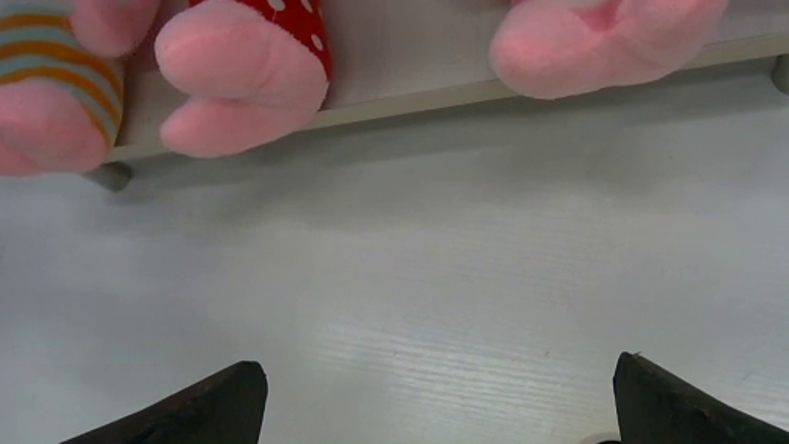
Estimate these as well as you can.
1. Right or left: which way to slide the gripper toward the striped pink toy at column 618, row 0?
right
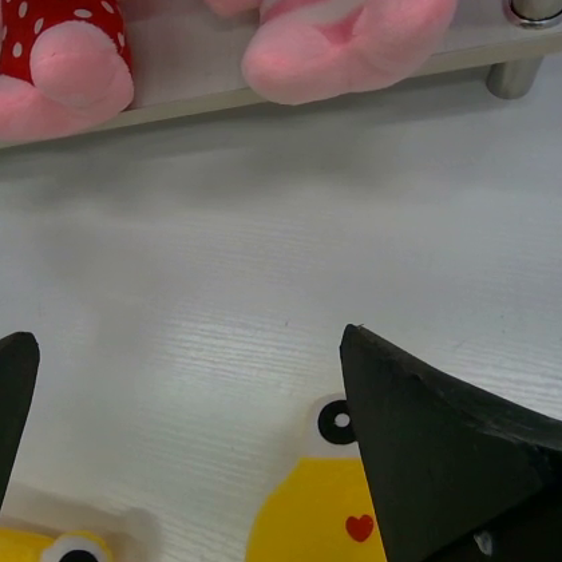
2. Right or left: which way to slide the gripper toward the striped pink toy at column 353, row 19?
right
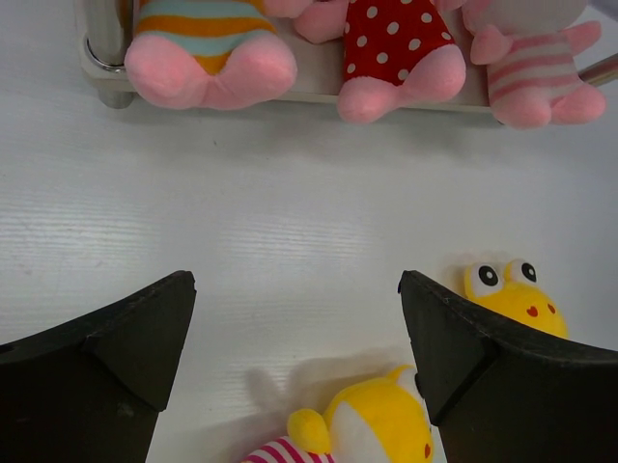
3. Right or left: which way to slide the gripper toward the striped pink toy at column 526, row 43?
right
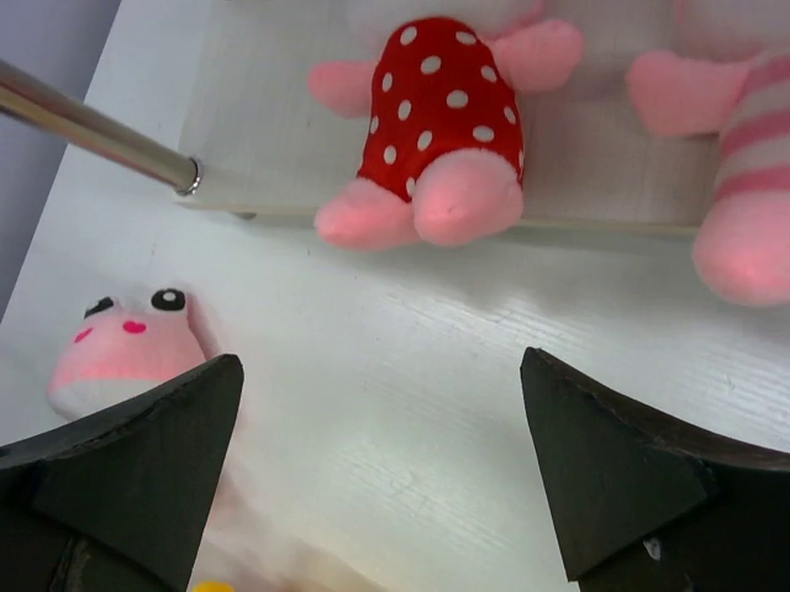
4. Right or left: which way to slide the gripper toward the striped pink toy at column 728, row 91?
right
